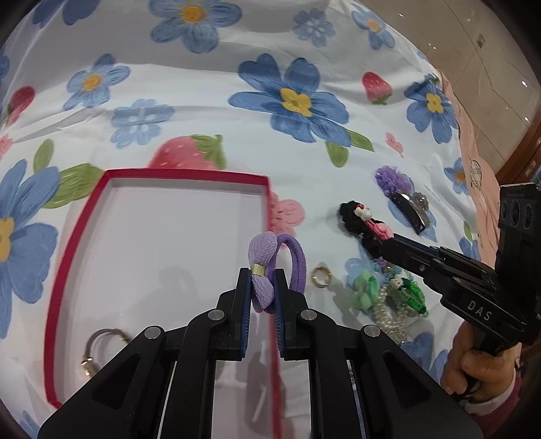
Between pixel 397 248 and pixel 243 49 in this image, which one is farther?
pixel 243 49

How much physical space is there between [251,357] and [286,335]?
4.34 inches

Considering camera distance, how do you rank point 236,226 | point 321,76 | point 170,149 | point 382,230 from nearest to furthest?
point 382,230 → point 236,226 → point 170,149 → point 321,76

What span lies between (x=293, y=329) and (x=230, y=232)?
0.517 ft

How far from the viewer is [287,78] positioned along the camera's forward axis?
1.289 ft

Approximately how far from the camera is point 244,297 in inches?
3.68

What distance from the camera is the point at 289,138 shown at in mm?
323

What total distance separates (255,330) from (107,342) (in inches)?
5.57

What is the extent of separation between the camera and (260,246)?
125mm

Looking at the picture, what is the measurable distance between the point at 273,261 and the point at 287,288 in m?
0.028

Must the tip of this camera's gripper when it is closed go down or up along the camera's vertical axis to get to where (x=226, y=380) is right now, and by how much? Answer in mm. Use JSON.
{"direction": "down", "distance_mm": 98}

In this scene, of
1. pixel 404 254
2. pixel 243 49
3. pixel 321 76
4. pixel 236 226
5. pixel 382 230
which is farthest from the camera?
pixel 321 76

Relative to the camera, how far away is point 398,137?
48.9 centimetres

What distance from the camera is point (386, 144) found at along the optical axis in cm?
45.4

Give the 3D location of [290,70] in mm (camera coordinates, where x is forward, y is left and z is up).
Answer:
(382, -69, 348)

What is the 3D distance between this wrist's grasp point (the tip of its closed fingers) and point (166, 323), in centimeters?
10.3

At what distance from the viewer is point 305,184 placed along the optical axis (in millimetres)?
283

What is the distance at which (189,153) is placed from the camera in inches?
10.45

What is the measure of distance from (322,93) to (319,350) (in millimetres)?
525

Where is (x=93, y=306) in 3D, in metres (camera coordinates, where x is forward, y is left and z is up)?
(0.142, 0.163, -0.082)

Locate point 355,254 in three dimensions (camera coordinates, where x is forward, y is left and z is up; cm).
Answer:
(24.2, -11.9, -4.0)

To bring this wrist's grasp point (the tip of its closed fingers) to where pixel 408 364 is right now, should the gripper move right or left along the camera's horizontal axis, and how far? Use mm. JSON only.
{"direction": "right", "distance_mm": 50}

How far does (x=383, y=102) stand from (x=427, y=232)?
0.410 metres

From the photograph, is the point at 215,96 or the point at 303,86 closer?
the point at 215,96

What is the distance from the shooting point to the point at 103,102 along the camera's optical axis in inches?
9.58

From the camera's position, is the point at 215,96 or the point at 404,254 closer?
the point at 404,254

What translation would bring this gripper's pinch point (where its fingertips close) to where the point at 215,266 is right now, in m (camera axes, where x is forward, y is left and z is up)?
(0.067, 0.044, -0.008)
